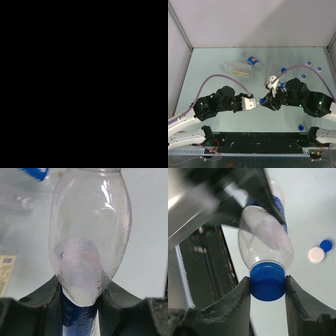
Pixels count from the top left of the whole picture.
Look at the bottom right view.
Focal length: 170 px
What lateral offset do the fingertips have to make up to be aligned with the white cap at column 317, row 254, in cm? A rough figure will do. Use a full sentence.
In the left-right direction, the white cap at column 317, row 254 is displaced from the claw by 12 cm right.

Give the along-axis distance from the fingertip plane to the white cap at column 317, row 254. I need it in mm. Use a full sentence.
Only counting the approach direction, the white cap at column 317, row 254 is forward of the fingertip plane by 199 mm.

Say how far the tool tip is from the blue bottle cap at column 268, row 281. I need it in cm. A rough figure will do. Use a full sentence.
The blue bottle cap at column 268, row 281 is located 2 cm from the end effector's fingertips.

